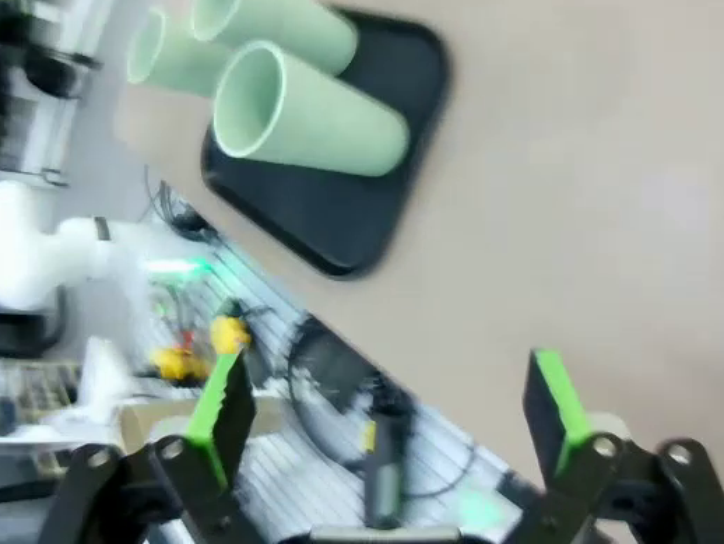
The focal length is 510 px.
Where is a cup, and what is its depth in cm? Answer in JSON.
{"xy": [281, 111], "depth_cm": 33.4}
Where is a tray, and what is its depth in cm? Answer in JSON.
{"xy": [334, 218], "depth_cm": 51.1}
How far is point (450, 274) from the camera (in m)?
0.426
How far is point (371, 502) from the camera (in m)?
0.575
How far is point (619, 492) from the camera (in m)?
0.097
